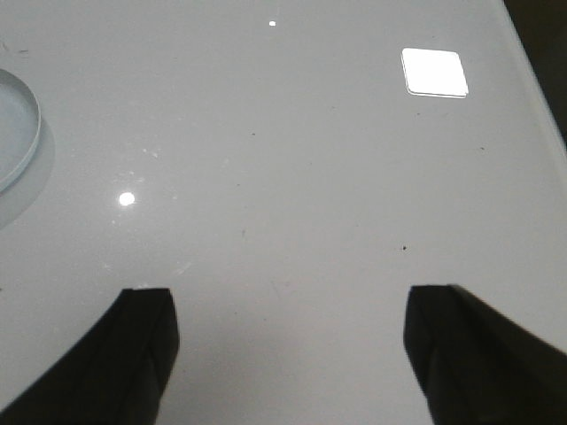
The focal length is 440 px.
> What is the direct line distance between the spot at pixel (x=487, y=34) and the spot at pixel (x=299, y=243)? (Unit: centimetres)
Just about 41.3 cm.
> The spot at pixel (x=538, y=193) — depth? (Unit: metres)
The camera is 0.460 m from the spot at pixel (x=538, y=193).
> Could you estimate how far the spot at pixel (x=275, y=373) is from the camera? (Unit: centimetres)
It's 34.3 cm away.
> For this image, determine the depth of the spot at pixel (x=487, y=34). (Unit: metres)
0.588 m, roughly.
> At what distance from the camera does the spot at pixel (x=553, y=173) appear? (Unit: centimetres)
It's 47.5 cm away.
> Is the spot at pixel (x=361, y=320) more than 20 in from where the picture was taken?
No.
